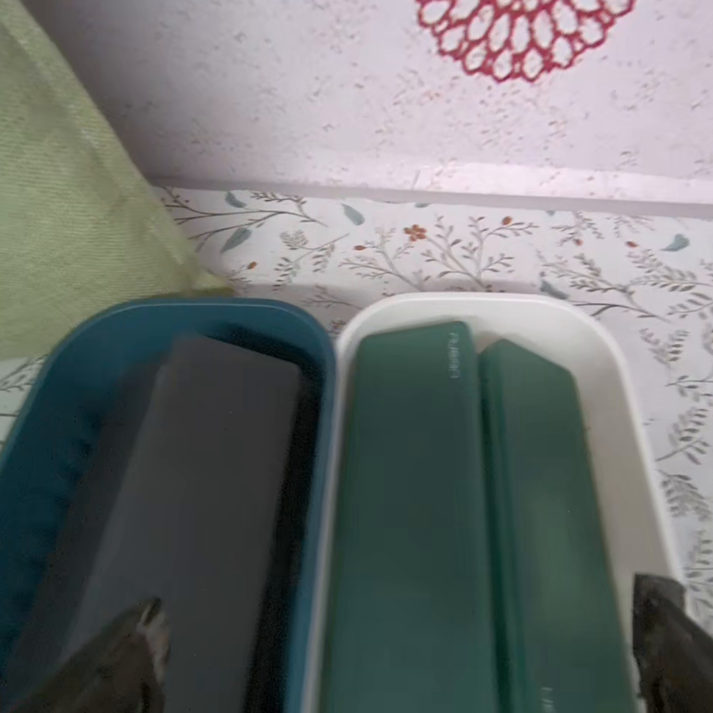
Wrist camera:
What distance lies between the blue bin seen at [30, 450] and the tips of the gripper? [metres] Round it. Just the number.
0.27
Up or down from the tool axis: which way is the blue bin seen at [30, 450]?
down
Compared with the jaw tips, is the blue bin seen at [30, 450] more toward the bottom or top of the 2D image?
top
